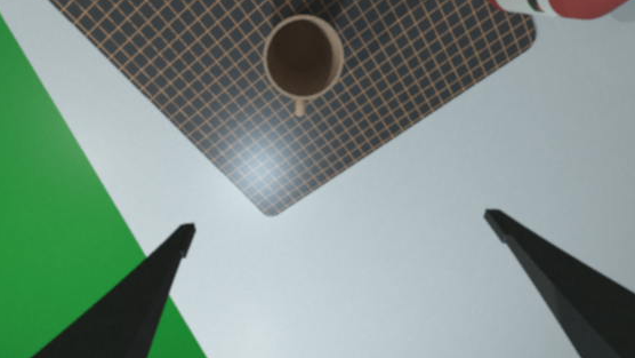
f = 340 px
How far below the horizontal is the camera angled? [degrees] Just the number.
60
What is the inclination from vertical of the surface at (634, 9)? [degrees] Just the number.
0
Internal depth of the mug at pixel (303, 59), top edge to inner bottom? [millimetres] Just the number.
85
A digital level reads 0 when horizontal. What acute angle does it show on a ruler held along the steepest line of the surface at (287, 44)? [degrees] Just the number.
0
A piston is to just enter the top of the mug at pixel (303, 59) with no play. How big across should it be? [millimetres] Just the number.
66
